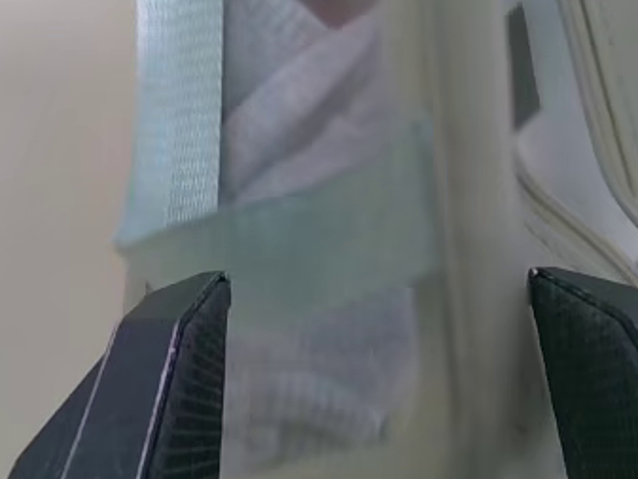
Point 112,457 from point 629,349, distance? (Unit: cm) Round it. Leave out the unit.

5

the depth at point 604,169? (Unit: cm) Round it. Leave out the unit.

11

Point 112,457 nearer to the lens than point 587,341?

yes

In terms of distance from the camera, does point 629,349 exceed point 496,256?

no

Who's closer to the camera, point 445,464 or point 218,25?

point 445,464

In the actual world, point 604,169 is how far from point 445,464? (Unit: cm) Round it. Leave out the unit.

5

